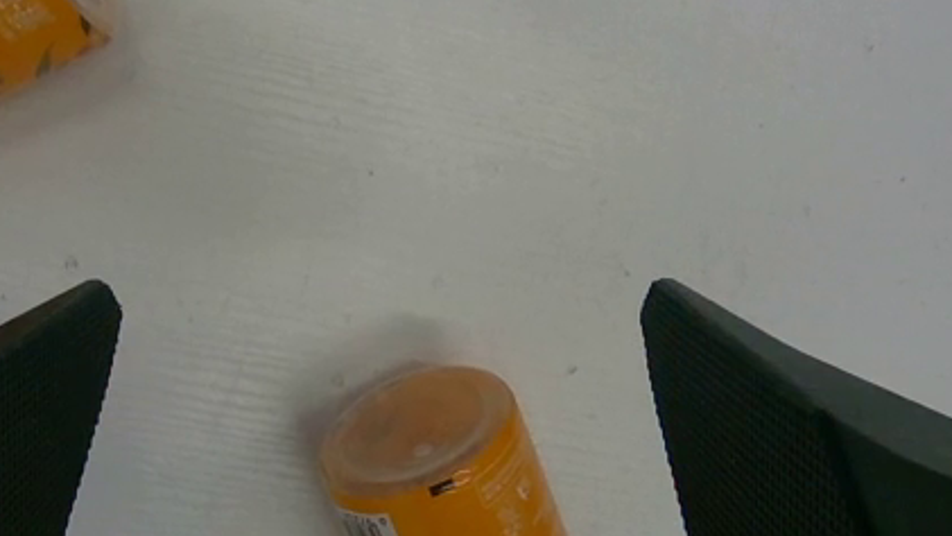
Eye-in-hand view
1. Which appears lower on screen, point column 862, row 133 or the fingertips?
In the picture, the fingertips appear lower than point column 862, row 133.
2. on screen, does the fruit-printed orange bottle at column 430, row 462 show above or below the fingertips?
In the shot, the fruit-printed orange bottle at column 430, row 462 is below the fingertips.
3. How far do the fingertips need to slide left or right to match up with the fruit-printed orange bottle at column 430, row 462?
About 1.2 centimetres right, I think.
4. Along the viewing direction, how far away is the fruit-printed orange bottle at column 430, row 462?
It's about 24.5 centimetres away.
